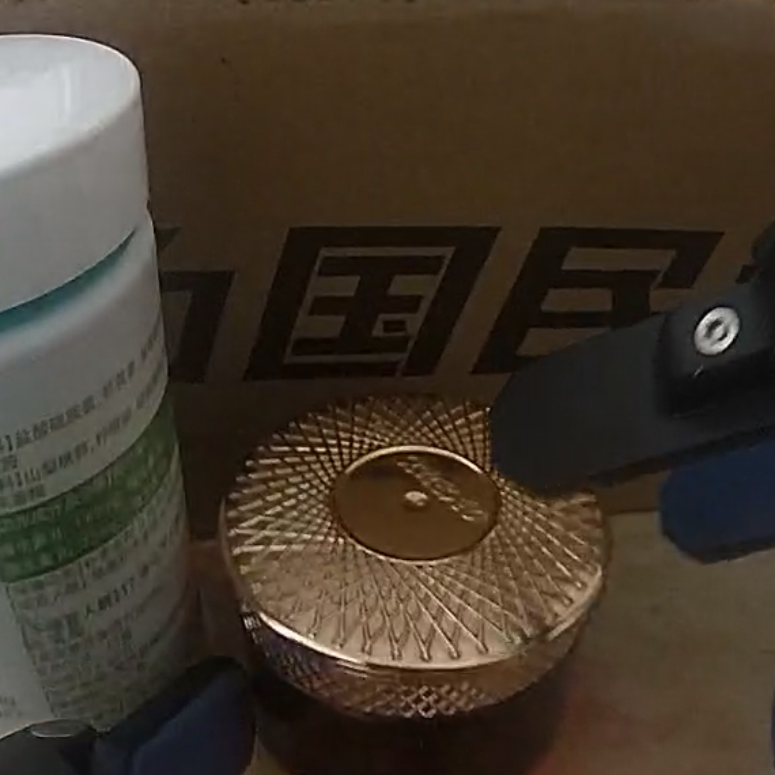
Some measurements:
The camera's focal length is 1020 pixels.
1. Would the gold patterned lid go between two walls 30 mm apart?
no
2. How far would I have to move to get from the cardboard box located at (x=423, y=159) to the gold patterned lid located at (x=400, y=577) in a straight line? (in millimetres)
61
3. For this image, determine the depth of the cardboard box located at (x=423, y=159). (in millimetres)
146
